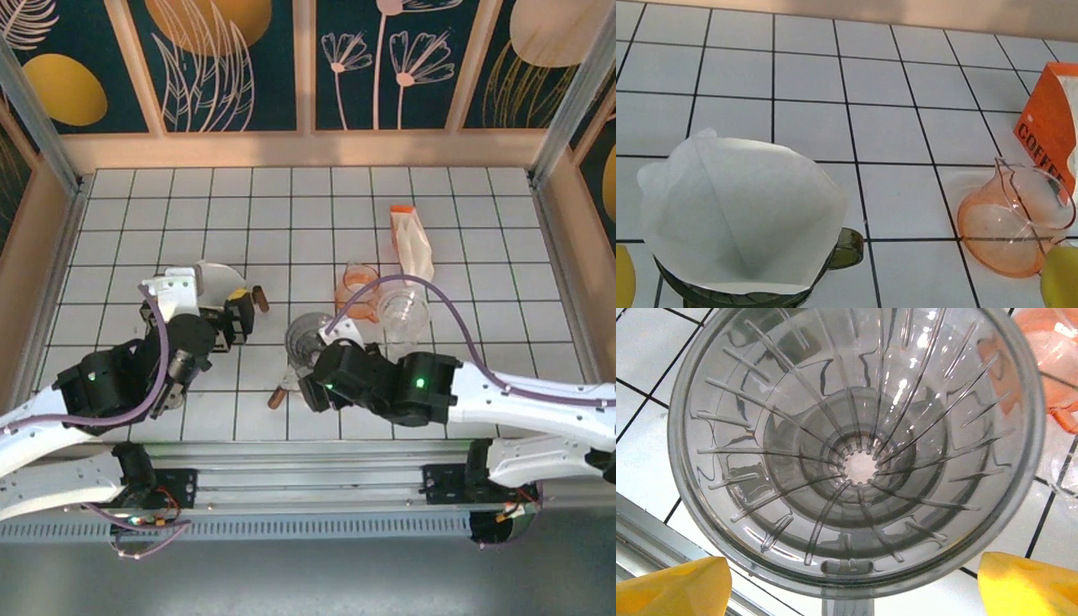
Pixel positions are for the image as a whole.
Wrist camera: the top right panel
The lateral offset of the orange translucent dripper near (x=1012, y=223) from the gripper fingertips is 20.5 centimetres right.
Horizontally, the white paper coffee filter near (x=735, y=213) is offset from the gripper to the left.
